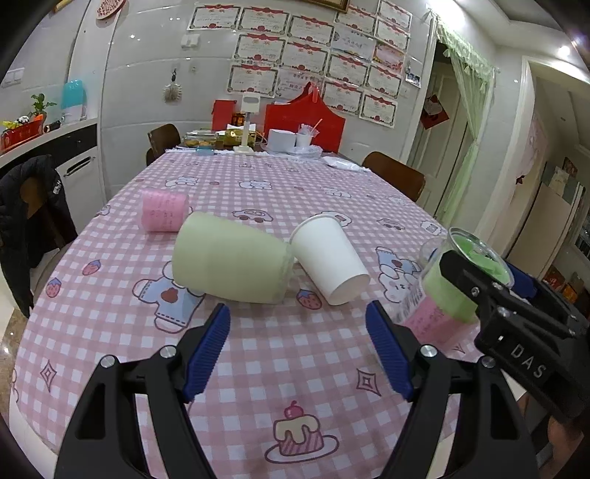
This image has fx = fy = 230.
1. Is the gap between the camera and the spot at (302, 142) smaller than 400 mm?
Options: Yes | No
No
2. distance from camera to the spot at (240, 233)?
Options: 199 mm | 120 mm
199 mm
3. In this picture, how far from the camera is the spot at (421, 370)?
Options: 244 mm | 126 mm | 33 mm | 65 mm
65 mm
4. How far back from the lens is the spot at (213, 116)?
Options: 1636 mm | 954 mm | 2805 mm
954 mm
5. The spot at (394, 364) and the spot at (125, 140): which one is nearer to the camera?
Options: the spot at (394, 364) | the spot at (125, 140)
the spot at (394, 364)
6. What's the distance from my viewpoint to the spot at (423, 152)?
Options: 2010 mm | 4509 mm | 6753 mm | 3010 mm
2010 mm
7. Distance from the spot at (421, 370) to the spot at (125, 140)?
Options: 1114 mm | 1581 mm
1581 mm
